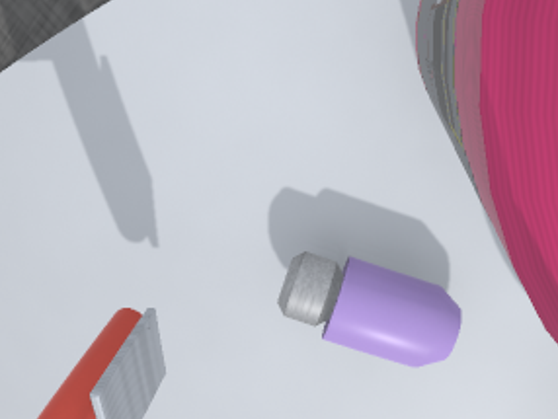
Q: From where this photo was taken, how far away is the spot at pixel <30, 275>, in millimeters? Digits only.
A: 186
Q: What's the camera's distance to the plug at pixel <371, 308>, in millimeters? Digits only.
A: 142
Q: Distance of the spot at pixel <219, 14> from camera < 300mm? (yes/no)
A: Yes
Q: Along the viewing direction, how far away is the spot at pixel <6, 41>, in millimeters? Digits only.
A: 165
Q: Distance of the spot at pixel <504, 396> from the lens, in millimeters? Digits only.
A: 168
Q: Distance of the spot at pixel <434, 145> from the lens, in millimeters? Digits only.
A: 149
